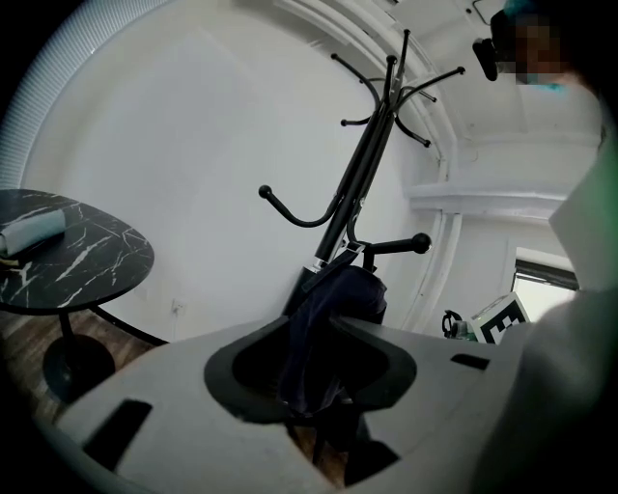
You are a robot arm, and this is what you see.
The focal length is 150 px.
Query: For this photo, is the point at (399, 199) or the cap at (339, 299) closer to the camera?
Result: the cap at (339, 299)
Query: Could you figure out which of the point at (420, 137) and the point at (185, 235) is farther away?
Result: the point at (185, 235)
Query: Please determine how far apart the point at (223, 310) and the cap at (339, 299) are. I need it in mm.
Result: 912 mm
